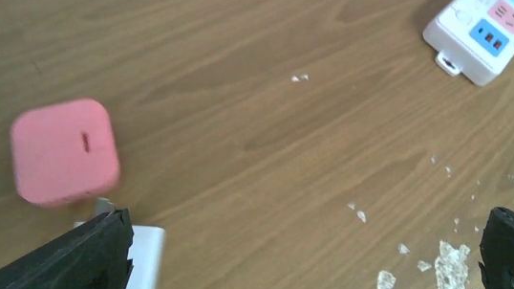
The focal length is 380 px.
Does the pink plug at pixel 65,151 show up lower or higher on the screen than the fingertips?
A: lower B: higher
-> B
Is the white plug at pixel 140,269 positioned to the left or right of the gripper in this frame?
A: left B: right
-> A
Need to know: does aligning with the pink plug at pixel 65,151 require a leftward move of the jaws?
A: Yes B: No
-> A
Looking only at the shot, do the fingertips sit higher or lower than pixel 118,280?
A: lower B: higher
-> B
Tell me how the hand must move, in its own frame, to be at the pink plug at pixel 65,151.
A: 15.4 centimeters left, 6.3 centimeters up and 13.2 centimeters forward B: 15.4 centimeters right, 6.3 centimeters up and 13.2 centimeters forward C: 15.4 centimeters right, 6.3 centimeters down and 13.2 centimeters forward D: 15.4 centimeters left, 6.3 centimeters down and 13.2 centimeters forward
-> D
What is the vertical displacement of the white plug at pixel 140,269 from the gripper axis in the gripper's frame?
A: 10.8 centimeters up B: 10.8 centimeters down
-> B
